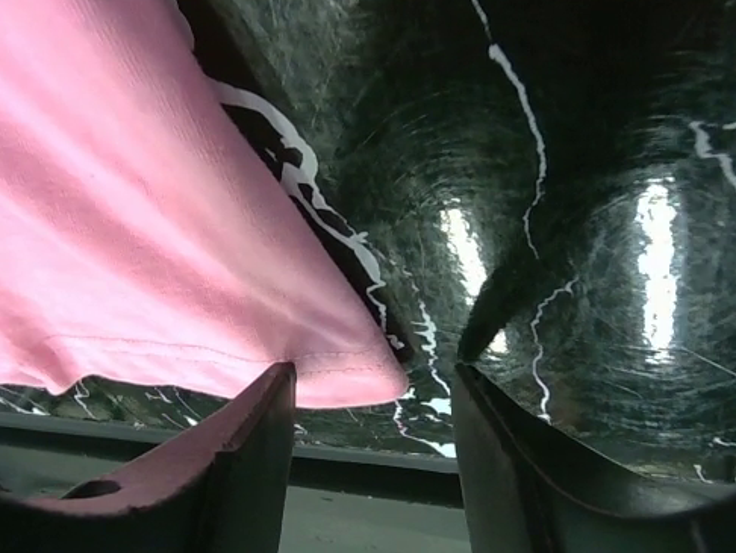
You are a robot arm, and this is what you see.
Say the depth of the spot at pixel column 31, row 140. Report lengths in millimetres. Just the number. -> 120
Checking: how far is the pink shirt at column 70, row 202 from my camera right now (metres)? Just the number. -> 0.130
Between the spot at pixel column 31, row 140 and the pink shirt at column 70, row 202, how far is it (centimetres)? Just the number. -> 1.5
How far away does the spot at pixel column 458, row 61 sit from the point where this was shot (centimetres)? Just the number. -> 8.9
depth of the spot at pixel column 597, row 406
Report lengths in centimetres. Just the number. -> 14.9
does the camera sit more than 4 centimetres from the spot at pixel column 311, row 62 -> Yes.
